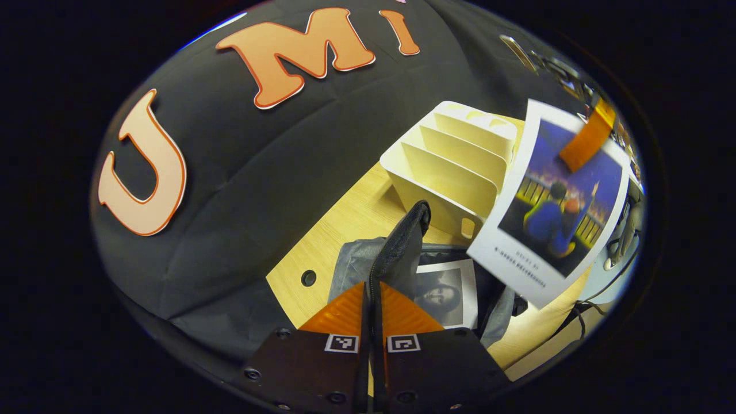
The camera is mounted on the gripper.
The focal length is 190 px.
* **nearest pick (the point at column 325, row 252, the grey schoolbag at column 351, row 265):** grey schoolbag at column 351, row 265
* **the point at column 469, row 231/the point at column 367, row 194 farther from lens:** point at column 367, row 194
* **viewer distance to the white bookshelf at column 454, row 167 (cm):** 32.5
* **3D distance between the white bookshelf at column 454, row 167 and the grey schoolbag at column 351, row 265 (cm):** 33.9
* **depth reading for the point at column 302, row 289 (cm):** 47.2
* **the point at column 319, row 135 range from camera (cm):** 41.5
